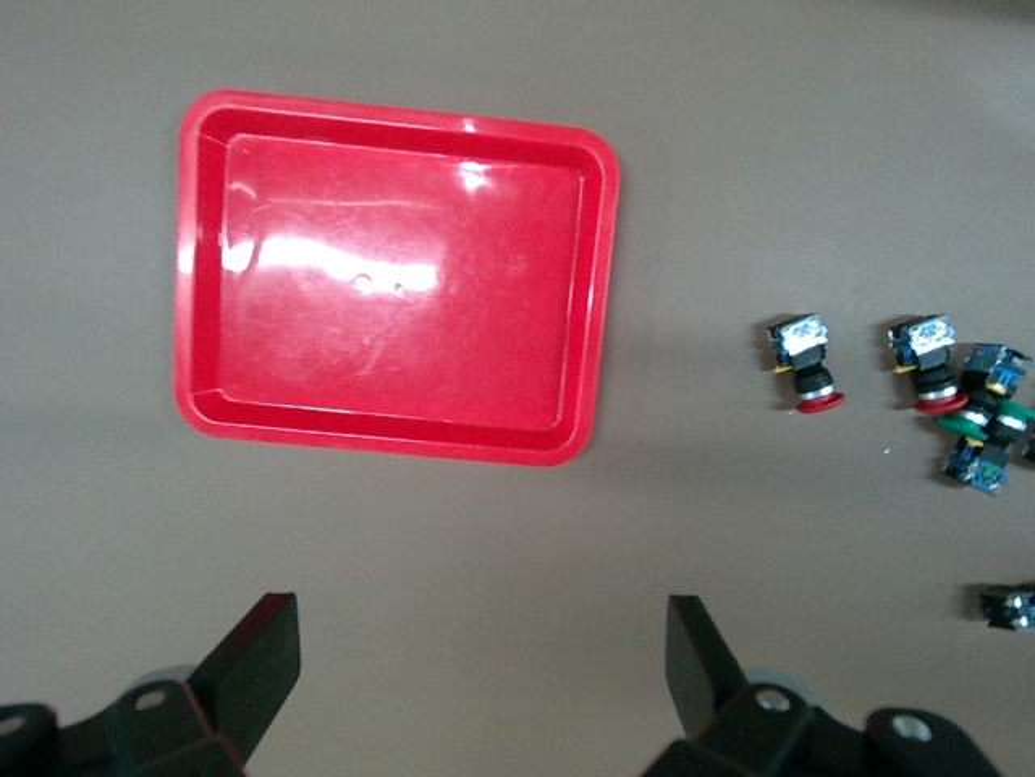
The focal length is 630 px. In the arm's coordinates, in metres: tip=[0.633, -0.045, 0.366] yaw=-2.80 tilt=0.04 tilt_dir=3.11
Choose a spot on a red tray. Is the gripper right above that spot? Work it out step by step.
Red tray: pixel (393, 274)
Where the gripper would land: (495, 425)
Offset right in the picture ≈ -0.079 m
Offset up in the picture ≈ 0.127 m
Picture right, in the arm's axes = (cos(yaw), sin(yaw)) = (cos(-2.80), sin(-2.80)) = (-0.942, -0.335)
Picture up, in the arm's axes = (-sin(yaw), cos(yaw)) = (0.335, -0.942)
Move = offset right × picture right + offset up × picture up = -0.079 × (-0.942, -0.335) + 0.127 × (0.335, -0.942) = (0.117, -0.093) m
Target = tip + move = (0.633, -0.045) + (0.117, -0.093) = (0.750, -0.138) m
Distance to move = √(0.117² + (-0.093)²) = 0.149 m
Lined up (within 0.02 m)? 0.149 ≥ 0.02, so no
